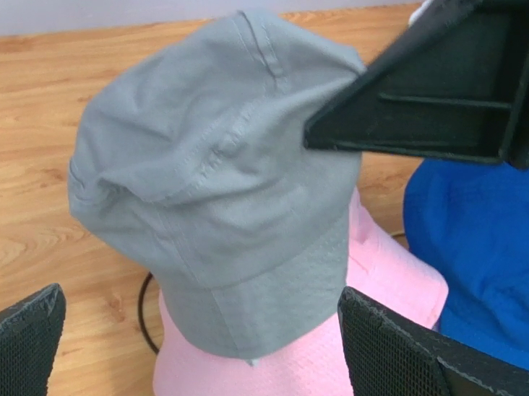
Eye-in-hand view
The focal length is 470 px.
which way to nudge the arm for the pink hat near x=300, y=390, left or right Right.
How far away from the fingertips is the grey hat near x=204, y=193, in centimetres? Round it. 7 cm.
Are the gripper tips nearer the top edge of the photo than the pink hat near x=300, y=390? Yes.
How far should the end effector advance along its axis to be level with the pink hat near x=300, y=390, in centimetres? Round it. 5 cm.
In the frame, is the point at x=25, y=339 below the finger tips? Yes.
